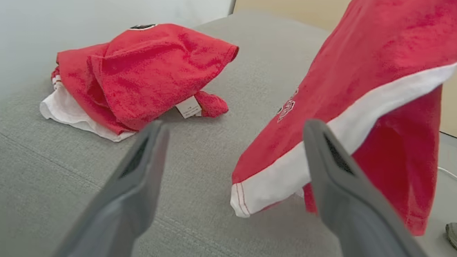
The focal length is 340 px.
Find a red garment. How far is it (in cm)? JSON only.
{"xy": [130, 76], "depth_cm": 39.1}
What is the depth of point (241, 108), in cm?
48.7
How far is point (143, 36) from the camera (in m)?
0.431
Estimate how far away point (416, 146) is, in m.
0.255
